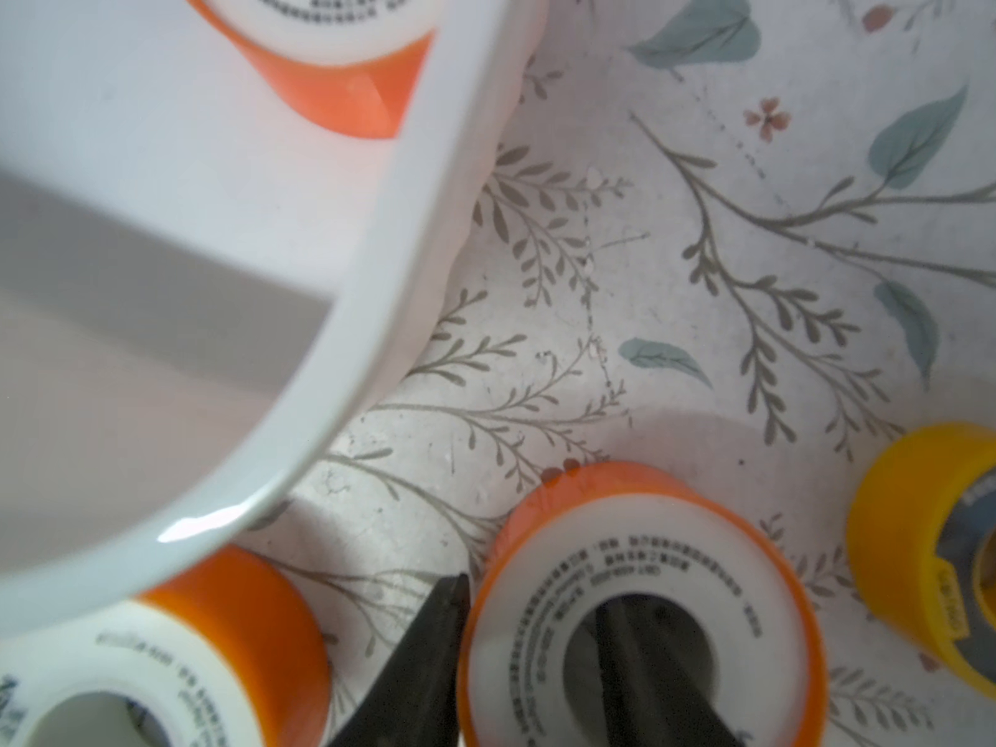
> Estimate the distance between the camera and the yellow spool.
~8.9 cm
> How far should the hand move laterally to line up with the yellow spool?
9.8 cm to the right
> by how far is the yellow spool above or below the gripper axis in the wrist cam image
2.0 cm up
